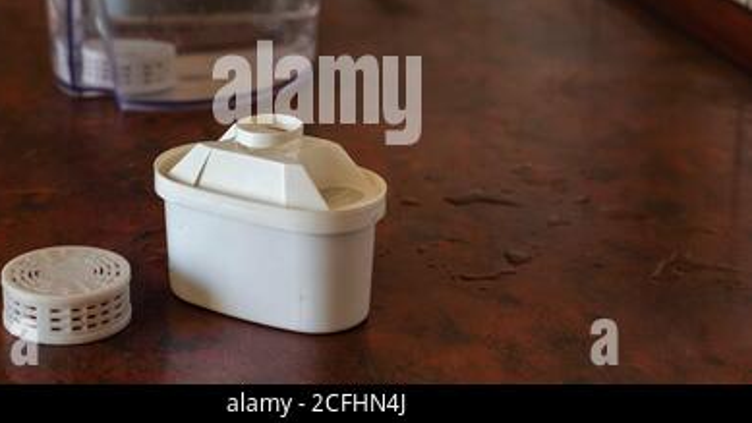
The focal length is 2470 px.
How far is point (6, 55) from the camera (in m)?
1.400
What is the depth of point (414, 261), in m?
1.107
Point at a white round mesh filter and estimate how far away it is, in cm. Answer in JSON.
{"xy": [66, 296], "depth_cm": 102.8}
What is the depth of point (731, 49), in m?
1.363
